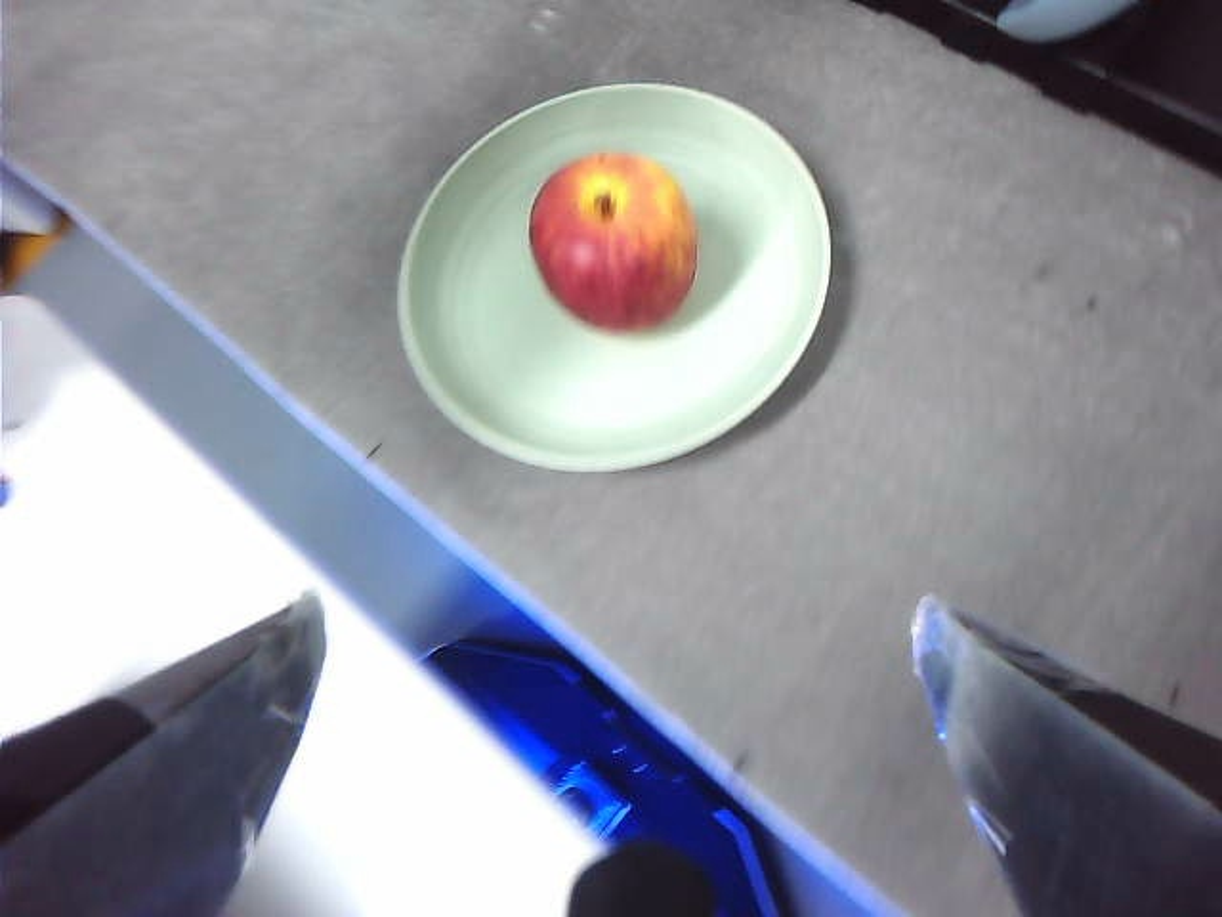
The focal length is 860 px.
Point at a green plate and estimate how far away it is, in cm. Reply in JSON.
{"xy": [548, 390], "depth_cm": 40.1}
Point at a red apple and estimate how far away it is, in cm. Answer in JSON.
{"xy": [613, 224], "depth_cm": 34.3}
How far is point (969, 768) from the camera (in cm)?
11.8
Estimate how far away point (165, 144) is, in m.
0.495
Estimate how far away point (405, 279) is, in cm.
41.1
